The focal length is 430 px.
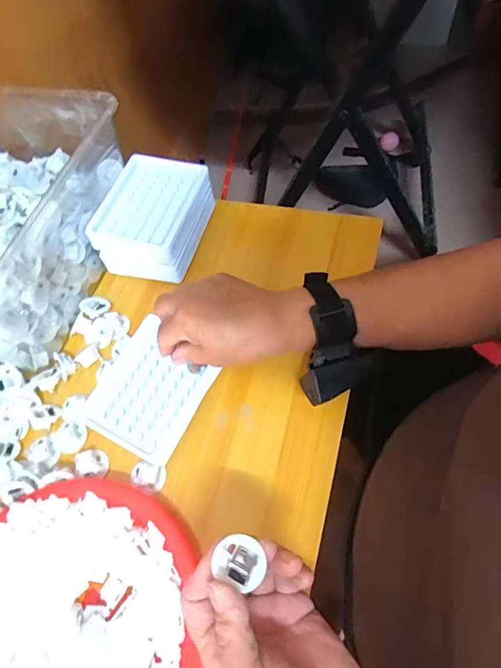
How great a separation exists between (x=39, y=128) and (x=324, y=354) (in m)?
0.442

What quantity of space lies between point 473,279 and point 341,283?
10.3 cm

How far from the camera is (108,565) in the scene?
36.4 centimetres

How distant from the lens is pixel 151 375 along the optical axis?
0.438m

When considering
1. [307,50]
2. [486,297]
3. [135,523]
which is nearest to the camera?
[486,297]

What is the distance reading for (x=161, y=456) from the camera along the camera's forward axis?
39.7 centimetres

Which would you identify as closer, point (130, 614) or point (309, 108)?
point (130, 614)

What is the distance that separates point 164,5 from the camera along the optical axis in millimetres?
991

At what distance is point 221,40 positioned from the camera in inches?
44.00

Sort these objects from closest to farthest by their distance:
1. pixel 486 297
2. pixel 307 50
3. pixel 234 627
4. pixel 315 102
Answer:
1. pixel 234 627
2. pixel 486 297
3. pixel 307 50
4. pixel 315 102

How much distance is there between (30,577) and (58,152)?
1.477ft

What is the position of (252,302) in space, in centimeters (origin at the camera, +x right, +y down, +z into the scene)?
(0.2, -2.7, 36.7)

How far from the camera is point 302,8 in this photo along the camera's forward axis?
1004 mm

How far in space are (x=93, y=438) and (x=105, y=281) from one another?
19.7 centimetres

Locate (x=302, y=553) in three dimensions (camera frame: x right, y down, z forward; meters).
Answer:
(0.043, 0.183, 0.356)

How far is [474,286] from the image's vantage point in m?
0.331

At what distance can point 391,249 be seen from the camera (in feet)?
3.501

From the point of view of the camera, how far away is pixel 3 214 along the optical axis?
0.430m

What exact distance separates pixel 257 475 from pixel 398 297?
0.199 m

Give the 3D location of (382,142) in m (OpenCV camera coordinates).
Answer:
(0.384, -0.554, 1.241)

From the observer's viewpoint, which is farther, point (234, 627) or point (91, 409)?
point (91, 409)

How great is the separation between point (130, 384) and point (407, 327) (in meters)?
0.271

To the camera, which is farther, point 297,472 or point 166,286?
point 166,286
